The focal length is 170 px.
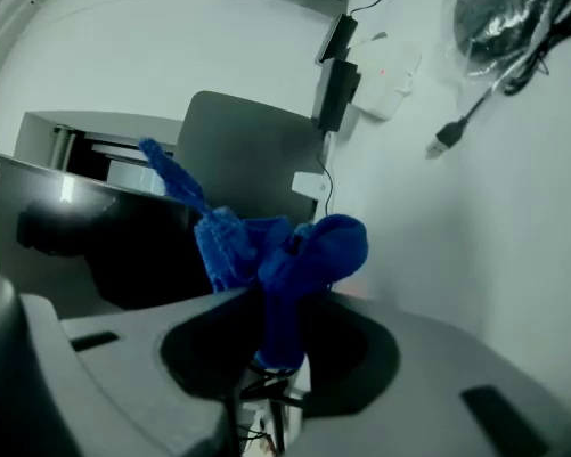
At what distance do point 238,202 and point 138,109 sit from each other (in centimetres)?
32.9

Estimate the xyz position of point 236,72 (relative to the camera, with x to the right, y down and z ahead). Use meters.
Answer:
(-0.114, -0.349, 0.288)

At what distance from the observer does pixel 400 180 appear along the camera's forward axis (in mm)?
129

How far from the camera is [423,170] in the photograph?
10.6cm

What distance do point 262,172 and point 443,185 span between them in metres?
0.236

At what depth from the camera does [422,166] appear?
107mm

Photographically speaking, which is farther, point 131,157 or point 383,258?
point 131,157

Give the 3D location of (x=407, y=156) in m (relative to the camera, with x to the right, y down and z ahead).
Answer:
(0.105, -0.059, 0.121)

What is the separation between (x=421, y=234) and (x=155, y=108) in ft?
1.595

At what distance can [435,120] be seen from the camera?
0.287 ft

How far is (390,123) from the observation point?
0.441 feet

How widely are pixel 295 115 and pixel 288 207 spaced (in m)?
0.163

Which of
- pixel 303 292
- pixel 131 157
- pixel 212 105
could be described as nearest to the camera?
pixel 303 292

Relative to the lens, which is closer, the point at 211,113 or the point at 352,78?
the point at 352,78

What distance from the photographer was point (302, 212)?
291 millimetres

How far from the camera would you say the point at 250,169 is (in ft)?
0.854

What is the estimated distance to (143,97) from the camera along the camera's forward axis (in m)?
0.251

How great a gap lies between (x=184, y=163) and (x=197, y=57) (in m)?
0.299

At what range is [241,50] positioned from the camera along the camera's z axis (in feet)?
0.913

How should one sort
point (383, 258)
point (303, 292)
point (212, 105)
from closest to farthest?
point (303, 292), point (383, 258), point (212, 105)

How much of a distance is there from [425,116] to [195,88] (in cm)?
42.0

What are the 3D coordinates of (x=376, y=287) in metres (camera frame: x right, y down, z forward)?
(0.082, 0.056, 0.145)

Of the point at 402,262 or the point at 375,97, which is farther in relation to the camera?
the point at 375,97
